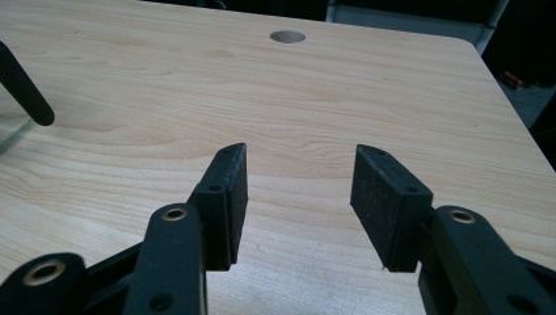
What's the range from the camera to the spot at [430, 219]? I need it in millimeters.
72
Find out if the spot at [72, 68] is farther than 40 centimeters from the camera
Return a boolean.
false
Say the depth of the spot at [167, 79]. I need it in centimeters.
29.1
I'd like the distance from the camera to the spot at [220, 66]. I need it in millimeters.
318
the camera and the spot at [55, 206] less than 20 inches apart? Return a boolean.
true
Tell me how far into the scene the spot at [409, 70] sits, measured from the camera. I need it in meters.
0.327
